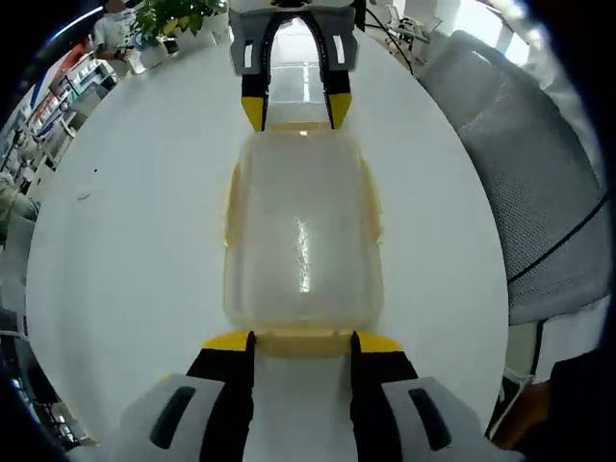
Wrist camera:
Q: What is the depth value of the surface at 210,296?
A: Close to 13.9 cm.
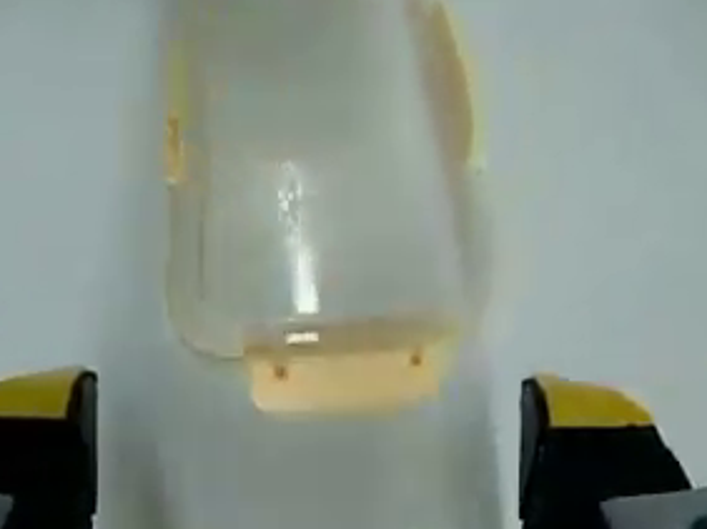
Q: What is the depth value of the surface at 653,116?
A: Close to 21.8 cm.
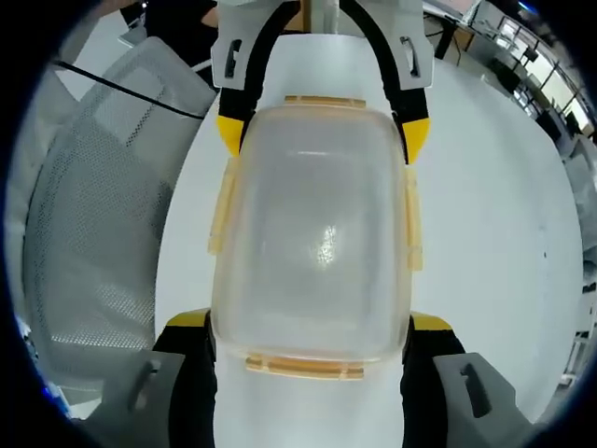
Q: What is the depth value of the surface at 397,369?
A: Close to 13.7 cm.
